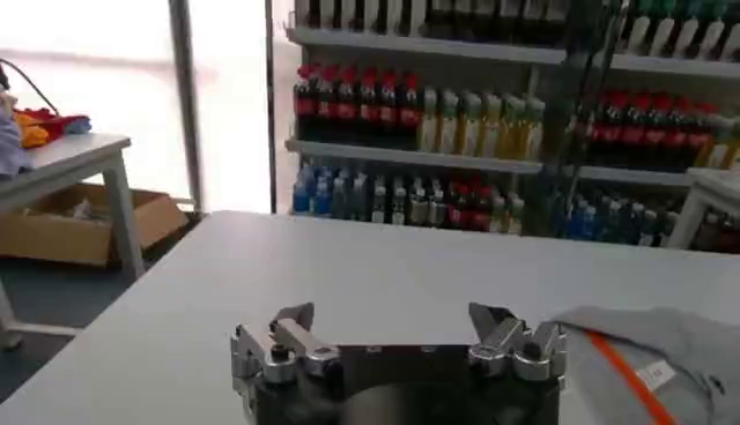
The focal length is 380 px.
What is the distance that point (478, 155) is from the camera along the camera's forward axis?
133.6cm

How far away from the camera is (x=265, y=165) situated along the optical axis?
2059 mm

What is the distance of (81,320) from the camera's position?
146.5 centimetres

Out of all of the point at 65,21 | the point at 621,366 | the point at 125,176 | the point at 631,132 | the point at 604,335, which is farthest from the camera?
the point at 65,21

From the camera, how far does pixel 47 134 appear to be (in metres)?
0.906

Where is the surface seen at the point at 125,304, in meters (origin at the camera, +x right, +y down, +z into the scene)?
(-0.256, 0.091, 0.394)

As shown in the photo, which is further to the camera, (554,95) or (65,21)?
(65,21)

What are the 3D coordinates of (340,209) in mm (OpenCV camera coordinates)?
(-115, -29, 1426)

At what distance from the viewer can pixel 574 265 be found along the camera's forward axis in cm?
53.9

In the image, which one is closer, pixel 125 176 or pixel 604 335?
pixel 604 335

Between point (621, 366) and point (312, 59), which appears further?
point (312, 59)

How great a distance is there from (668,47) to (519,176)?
612 mm

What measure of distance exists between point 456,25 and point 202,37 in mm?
1269

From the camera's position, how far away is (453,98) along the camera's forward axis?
128.3 centimetres

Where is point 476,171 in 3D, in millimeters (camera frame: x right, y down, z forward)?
(426, -185, 1540)

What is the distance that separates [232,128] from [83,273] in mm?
969

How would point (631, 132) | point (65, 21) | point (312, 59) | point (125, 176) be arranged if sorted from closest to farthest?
1. point (125, 176)
2. point (631, 132)
3. point (312, 59)
4. point (65, 21)

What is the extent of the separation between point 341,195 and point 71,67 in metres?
1.678

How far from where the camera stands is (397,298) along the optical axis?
1.433 feet

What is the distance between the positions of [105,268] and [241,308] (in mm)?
1780

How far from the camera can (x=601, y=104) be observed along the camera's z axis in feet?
4.219

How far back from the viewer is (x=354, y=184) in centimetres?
139.4

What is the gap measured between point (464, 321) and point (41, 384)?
14.84 inches
